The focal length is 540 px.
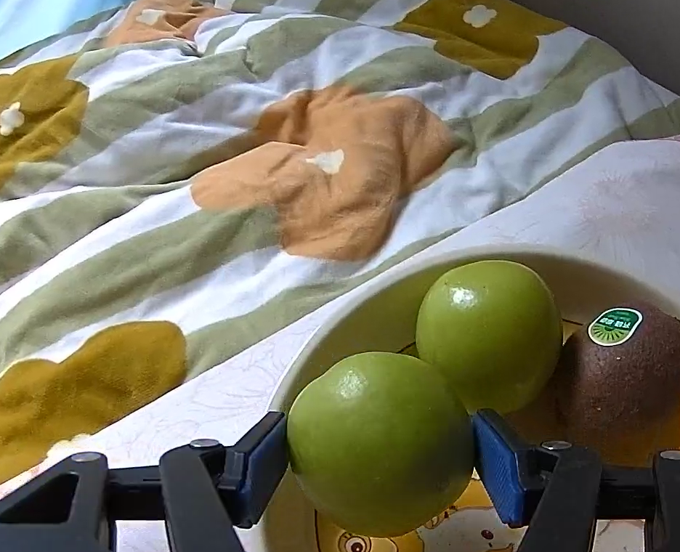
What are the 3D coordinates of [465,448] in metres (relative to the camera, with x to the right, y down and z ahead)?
(0.031, 0.043, 0.129)

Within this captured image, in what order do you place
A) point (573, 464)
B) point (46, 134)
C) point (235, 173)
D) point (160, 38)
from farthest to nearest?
1. point (160, 38)
2. point (46, 134)
3. point (235, 173)
4. point (573, 464)

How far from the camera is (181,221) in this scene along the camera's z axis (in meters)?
0.52

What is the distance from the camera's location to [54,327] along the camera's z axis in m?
0.48

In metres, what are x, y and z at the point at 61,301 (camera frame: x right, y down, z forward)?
(-0.278, 0.022, 0.488)

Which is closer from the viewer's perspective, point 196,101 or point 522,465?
point 522,465

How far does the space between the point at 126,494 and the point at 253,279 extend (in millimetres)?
397

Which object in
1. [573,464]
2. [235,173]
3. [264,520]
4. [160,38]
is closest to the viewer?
[573,464]

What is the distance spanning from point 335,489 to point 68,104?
0.68 m

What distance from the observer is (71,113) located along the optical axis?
2.032ft

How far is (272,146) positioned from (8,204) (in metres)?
0.34

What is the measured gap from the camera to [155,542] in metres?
0.18

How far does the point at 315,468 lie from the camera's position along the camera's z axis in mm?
127

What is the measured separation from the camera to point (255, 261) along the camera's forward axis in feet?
1.64

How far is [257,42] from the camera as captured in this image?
2.226 feet

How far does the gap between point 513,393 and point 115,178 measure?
550 mm

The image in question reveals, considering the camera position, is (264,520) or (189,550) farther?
(264,520)

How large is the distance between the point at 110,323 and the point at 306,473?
1.321 feet

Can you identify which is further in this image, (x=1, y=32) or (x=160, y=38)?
(x=1, y=32)

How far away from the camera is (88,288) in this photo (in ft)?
1.61

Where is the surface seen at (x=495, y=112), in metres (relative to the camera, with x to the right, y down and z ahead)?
(0.182, -0.197, 0.608)

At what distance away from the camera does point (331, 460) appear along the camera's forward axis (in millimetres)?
125

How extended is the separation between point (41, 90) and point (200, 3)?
15.04 inches
